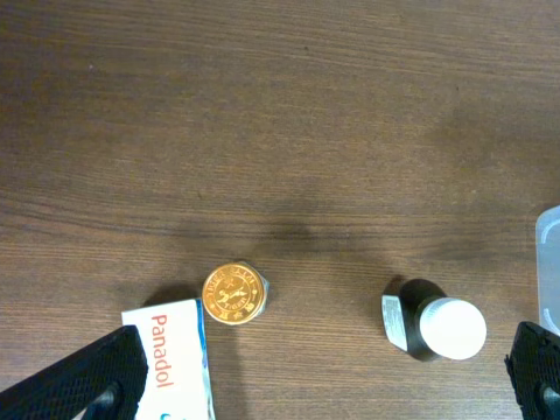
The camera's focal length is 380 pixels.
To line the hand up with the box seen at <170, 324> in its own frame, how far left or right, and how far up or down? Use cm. Shift 10.9 cm to the left and 11.1 cm down.
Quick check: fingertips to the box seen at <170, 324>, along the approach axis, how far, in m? Still 0.126 m.
